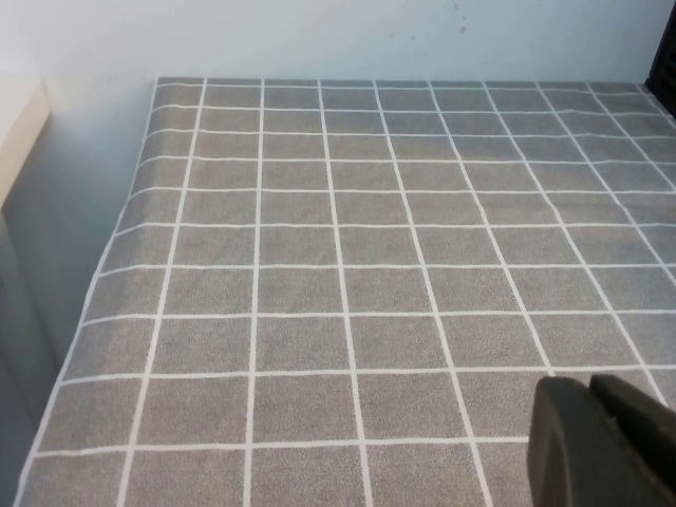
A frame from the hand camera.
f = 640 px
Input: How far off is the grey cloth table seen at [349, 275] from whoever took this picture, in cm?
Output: 36.5
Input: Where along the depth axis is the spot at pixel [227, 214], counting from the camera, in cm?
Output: 40.4
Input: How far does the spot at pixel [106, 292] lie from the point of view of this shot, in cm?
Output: 34.6
